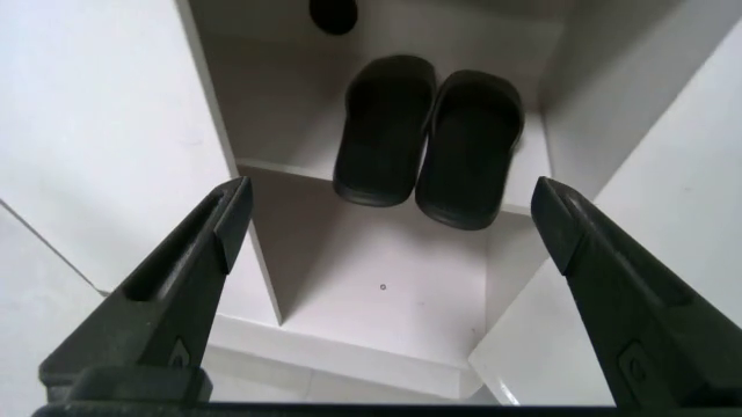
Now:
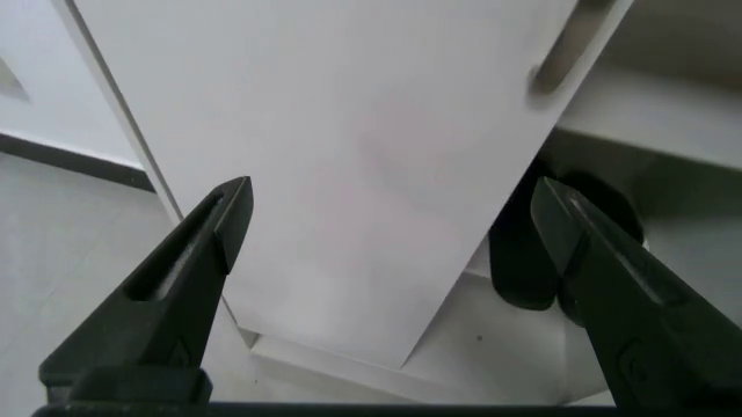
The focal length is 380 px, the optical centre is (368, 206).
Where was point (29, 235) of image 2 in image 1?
out of view
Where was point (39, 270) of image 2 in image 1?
out of view
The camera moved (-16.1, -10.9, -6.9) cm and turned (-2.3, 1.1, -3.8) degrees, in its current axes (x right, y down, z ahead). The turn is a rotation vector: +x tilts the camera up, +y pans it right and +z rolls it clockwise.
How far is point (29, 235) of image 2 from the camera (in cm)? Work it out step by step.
Match in image 1: out of view, so can't triangulate
Depth ~ 77.6 cm
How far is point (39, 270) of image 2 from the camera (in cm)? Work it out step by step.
Match in image 1: out of view, so can't triangulate
Depth ~ 72.8 cm
